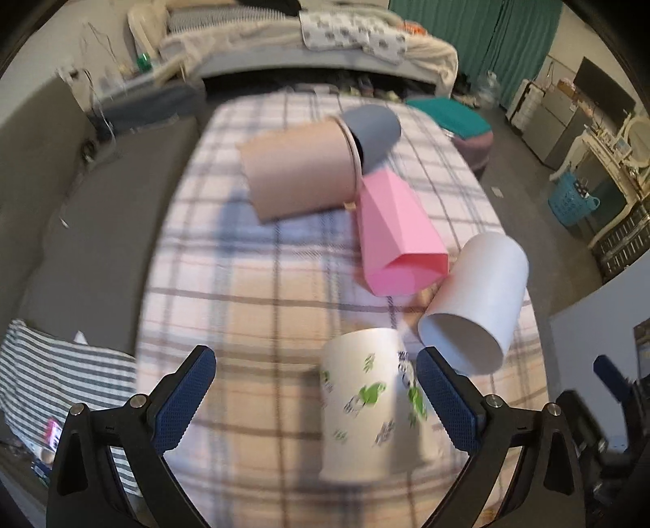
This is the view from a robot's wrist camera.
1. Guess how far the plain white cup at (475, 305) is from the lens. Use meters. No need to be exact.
0.13 m
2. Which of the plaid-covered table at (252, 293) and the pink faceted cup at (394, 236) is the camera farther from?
The plaid-covered table
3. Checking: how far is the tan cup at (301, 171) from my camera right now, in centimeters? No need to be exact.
17 cm
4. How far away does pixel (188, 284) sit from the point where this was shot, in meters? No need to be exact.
0.19 m
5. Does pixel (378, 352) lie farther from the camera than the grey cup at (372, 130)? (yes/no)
No
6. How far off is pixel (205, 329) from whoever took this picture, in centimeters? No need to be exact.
18 cm
